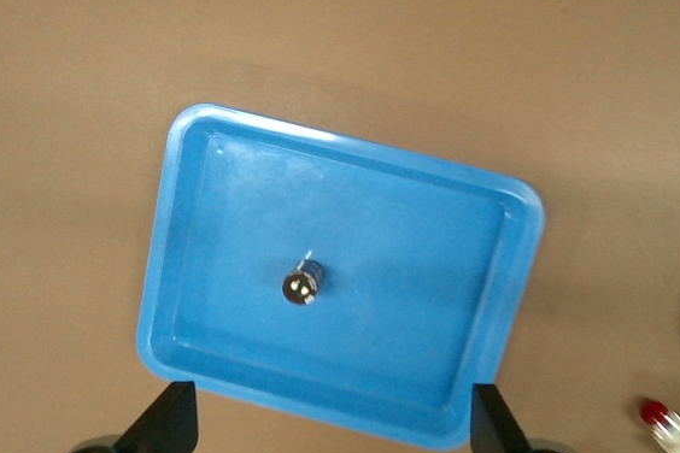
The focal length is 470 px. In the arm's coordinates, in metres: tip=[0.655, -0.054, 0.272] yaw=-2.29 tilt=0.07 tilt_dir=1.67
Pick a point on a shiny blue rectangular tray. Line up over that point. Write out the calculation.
Shiny blue rectangular tray: at (422, 242)
Spot straight below the gripper: (367, 257)
Error right in the image: about 0.051 m
Error up in the image: about 0.014 m
Image right, in the arm's axes = (cos(yaw), sin(yaw)) = (cos(-2.29), sin(-2.29)) = (-0.659, -0.752)
Image up, in the arm's axes = (-sin(yaw), cos(yaw)) = (0.752, -0.659)
Move = error right * image right + error up * image up = 0.051 * (-0.659, -0.752) + 0.014 * (0.752, -0.659) = (-0.023, -0.048) m
Target = tip + move = (0.655, -0.054) + (-0.023, -0.048) = (0.632, -0.102) m
Distance to move = sqrt((-0.023)^2 + (-0.048)^2) = 0.053 m
Lined up before moving (within 0.02 m)? 0.053 >= 0.02, so no
